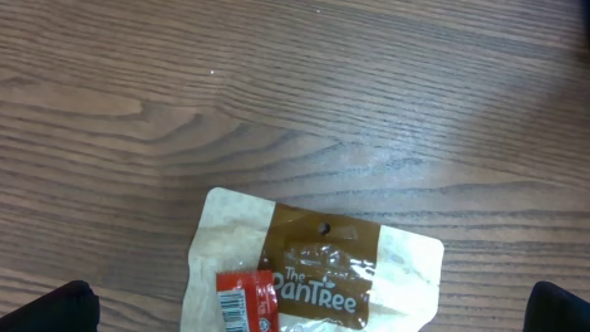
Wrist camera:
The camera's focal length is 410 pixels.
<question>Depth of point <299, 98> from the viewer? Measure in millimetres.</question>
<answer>269 millimetres</answer>
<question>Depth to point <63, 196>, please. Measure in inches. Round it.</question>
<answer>10 inches</answer>
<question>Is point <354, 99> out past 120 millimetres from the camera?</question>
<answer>yes</answer>
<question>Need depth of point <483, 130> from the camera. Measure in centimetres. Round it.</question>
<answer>27 centimetres</answer>
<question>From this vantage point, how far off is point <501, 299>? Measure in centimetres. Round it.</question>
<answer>26 centimetres</answer>
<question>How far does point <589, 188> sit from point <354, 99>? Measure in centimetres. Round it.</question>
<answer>17 centimetres</answer>
